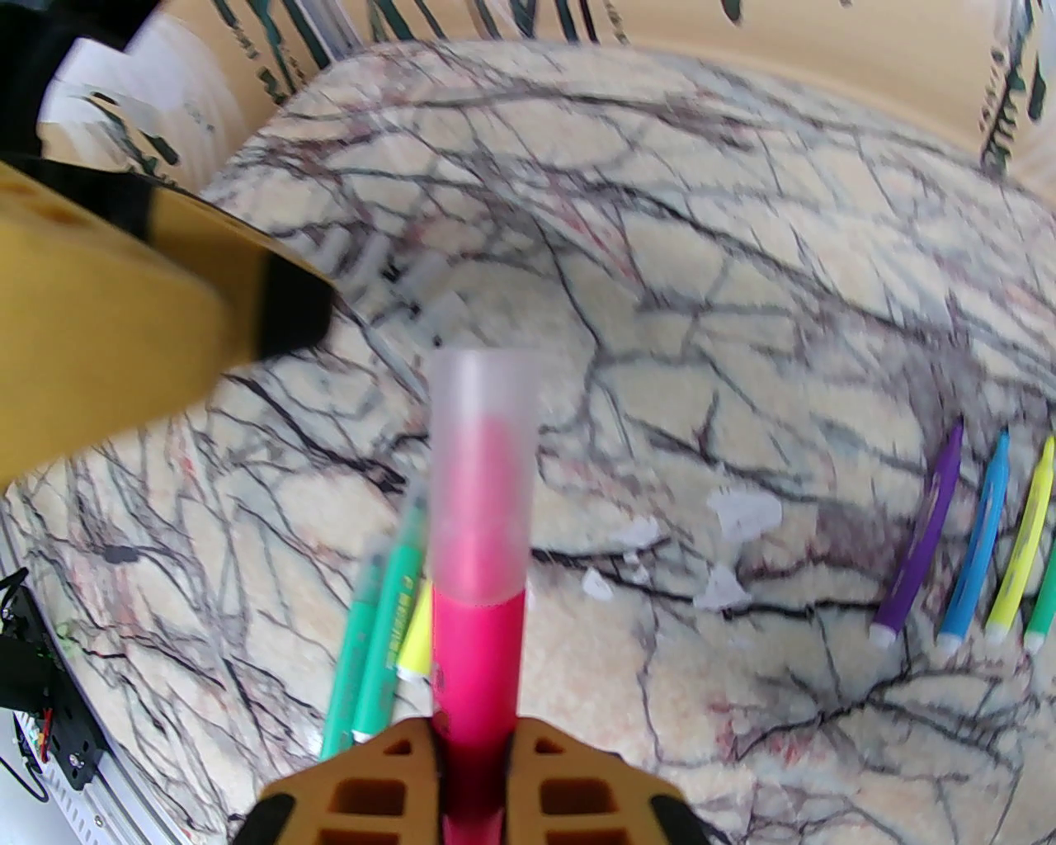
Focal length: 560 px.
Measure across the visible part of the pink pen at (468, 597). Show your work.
Actual size ≈ 1.3 cm
Edge pixels: (433, 597), (524, 597)
Size in the image = 524 - 433 = 91 px
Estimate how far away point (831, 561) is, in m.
0.201
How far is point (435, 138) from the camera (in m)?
0.410
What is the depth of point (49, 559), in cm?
35.9
